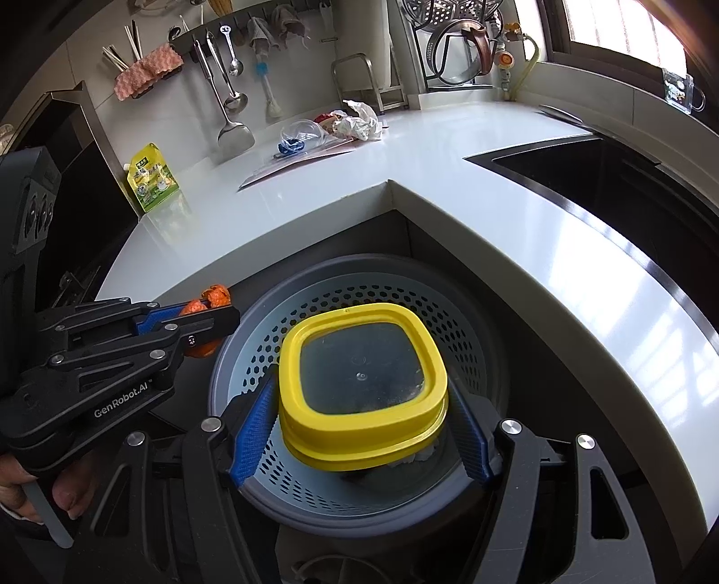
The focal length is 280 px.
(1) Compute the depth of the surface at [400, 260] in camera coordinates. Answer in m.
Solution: Estimated at 0.278 meters.
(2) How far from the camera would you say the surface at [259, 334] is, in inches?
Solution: Close to 11.6 inches.
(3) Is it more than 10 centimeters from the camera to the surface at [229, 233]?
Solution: Yes.
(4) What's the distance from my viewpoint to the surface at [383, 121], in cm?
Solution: 47.8 centimeters.
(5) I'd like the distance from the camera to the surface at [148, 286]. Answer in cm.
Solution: Maybe 25.8 centimeters.
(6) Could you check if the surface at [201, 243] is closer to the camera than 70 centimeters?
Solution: Yes.
